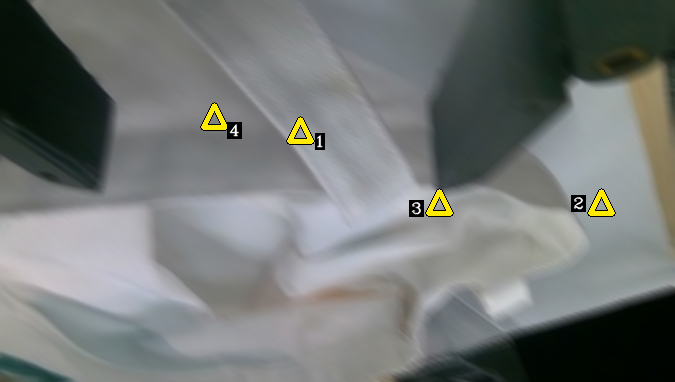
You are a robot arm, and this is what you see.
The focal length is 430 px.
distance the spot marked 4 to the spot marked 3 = 17.1 centimetres
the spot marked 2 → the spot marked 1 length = 32.5 centimetres
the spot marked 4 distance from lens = 13.4 centimetres
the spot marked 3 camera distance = 26.8 centimetres
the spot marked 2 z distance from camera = 34.4 centimetres
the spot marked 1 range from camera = 10.2 centimetres
